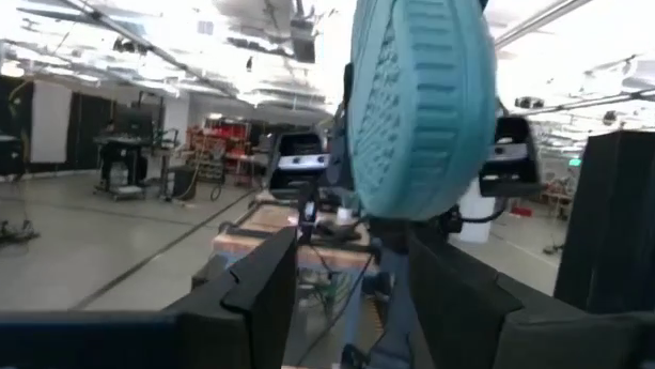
How far off is the point at (135, 197) from whoever took this picture? Answer in a sentence. Answer: The distance between the lens and the point at (135, 197) is 5.23 m.
What's the distance to the point at (57, 32) from the camera position? Answer in a sentence. Answer: The point at (57, 32) sits 4.40 m from the camera.
the depth at the point at (46, 219)? Answer in a sentence. Answer: From the lens, the point at (46, 219) is about 3.83 m away.
